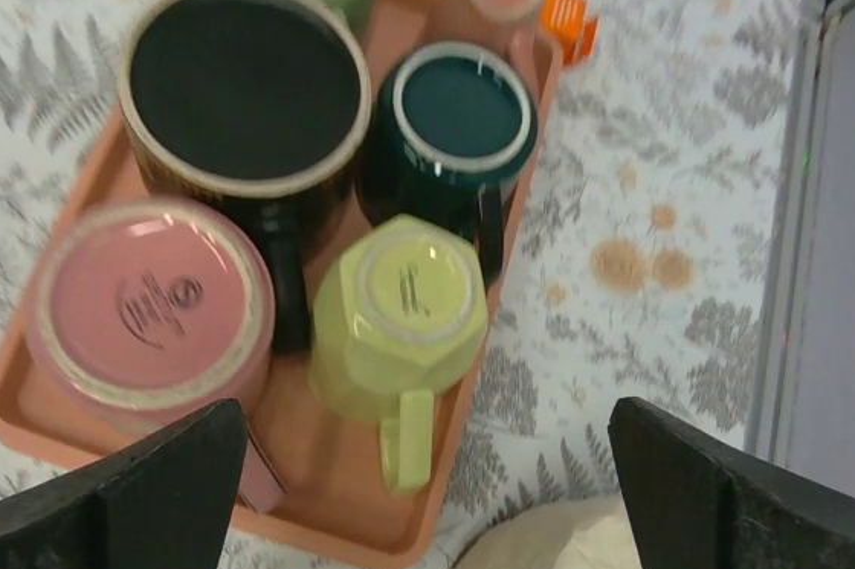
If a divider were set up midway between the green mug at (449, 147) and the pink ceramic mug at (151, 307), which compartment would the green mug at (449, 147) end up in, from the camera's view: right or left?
right

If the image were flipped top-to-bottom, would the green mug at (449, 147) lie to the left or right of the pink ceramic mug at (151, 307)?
right

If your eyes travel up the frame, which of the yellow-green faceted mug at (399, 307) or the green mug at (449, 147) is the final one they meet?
the green mug

